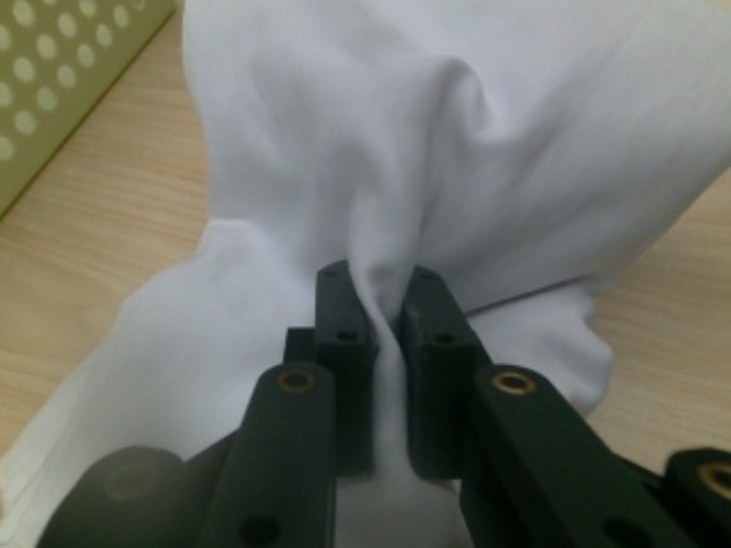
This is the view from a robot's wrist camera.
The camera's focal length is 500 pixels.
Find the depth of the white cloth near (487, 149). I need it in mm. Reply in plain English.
The estimated depth of the white cloth near (487, 149) from the camera is 98 millimetres.
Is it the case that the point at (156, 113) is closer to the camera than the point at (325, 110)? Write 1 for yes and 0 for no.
0
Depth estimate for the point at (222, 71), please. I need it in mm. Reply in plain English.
From the look of it, the point at (222, 71) is 113 millimetres from the camera.
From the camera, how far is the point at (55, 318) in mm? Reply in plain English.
From where the picture was taken, the point at (55, 318) is about 179 millimetres away.
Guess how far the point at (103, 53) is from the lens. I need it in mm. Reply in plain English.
From the lens, the point at (103, 53) is about 229 millimetres away.
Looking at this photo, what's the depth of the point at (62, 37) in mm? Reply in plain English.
The image puts the point at (62, 37) at a depth of 206 millimetres.
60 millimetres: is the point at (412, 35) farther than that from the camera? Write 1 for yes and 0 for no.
1
